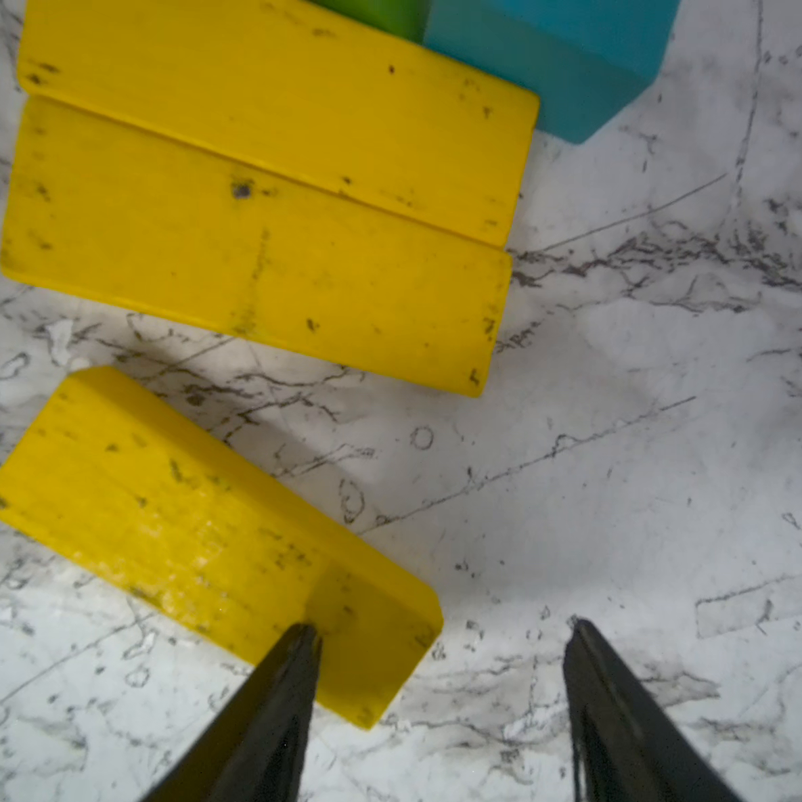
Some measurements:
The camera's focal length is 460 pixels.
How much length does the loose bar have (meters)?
0.09 m
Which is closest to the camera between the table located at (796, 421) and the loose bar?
the loose bar
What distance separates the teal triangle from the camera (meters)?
0.08 m
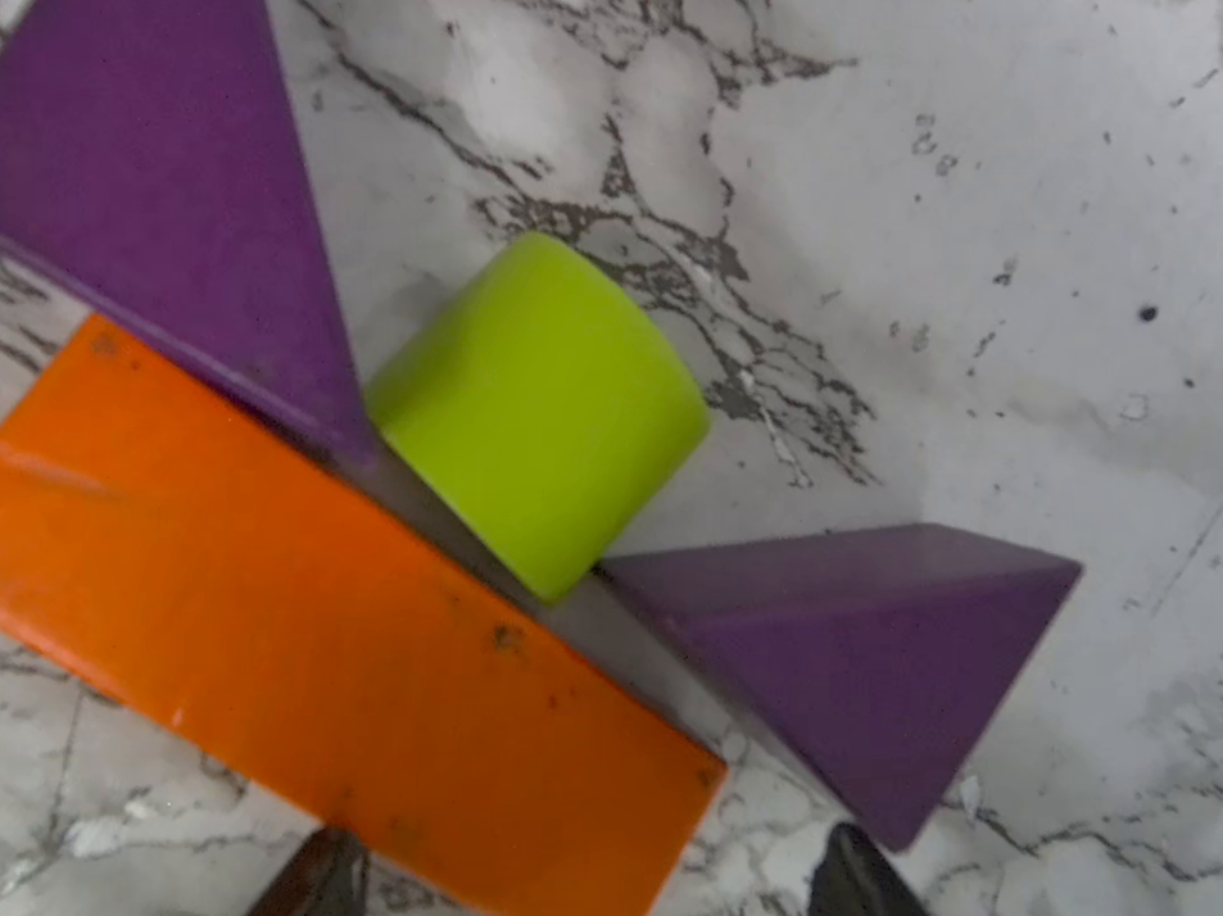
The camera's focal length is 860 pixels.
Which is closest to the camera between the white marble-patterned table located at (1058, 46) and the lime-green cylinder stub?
the lime-green cylinder stub
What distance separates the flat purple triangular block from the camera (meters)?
0.07 m
